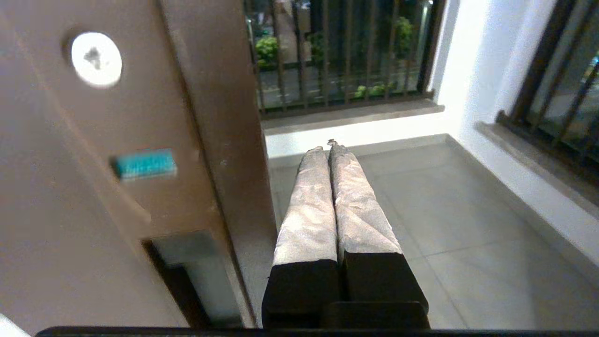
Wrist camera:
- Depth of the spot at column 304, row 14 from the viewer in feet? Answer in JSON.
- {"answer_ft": 5.5}
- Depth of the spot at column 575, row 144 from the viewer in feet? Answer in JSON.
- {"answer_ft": 4.7}
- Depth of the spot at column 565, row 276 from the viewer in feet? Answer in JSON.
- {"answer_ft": 4.1}
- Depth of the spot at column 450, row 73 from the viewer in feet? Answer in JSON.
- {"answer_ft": 6.4}
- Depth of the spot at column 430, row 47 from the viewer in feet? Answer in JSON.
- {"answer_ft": 6.3}
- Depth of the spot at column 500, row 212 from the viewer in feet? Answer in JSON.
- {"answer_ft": 5.0}
